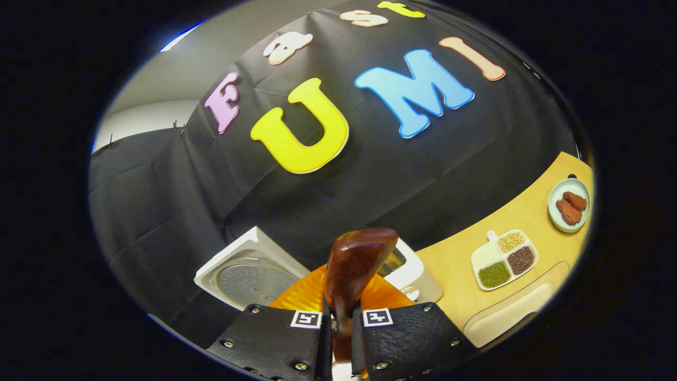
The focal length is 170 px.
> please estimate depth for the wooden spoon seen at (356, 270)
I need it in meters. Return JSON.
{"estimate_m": 0.07}
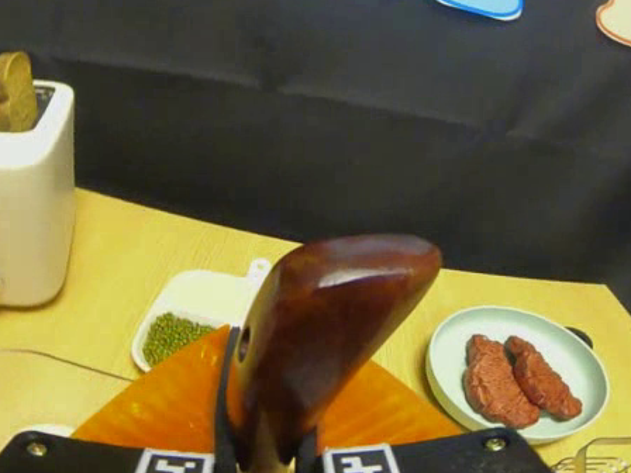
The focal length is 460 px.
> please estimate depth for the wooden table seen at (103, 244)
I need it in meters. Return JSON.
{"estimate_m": 0.44}
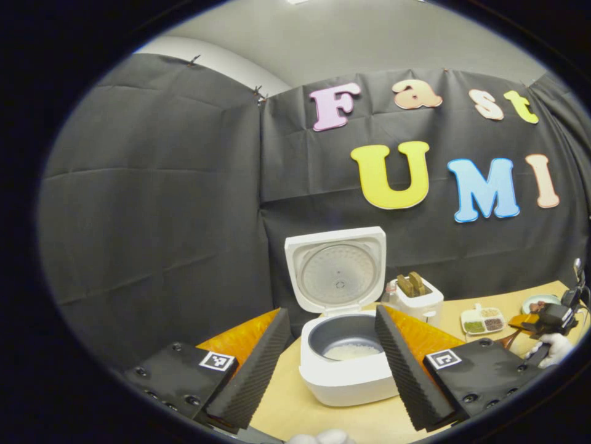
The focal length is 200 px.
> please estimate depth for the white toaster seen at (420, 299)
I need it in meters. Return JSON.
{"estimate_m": 0.46}
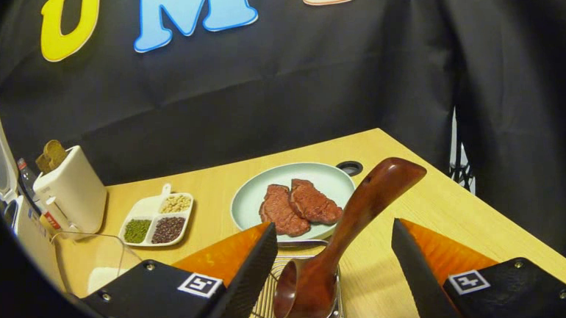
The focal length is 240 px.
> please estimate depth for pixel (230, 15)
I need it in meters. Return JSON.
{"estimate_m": 0.50}
